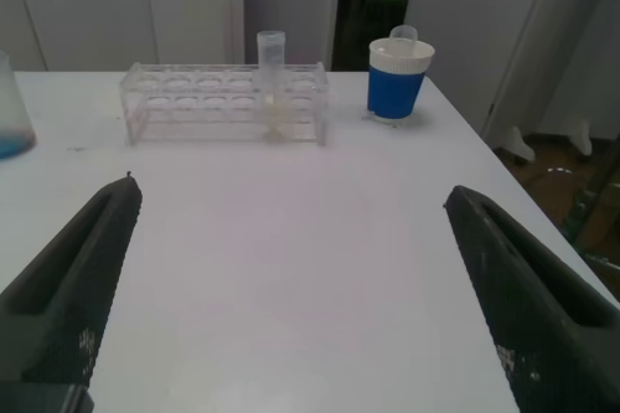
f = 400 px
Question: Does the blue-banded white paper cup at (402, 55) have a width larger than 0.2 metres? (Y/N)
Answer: N

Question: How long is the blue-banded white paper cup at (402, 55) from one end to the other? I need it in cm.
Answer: 9.9 centimetres

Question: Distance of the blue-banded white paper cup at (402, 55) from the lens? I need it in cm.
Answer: 48.8 centimetres

